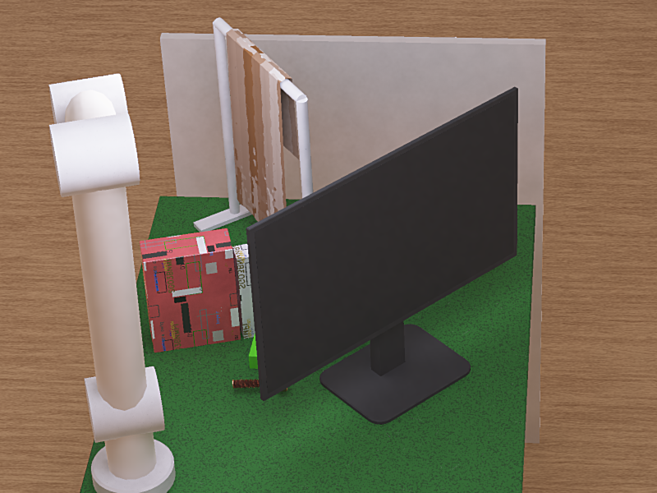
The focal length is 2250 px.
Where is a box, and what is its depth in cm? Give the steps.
Location: (190, 290)
Endpoints: (146, 296), (234, 284)
Apparent span = √((234 - 146)² + (296 - 284)²) = 89 px
True span ≈ 15.2 cm
Depth = focal length × true span / apparent span = 2250 × 15.2 / 89 = 384.3 cm
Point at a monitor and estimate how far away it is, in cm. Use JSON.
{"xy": [385, 264], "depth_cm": 366.0}
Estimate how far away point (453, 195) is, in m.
3.695
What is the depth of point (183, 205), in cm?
423.9
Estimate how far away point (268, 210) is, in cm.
399.6
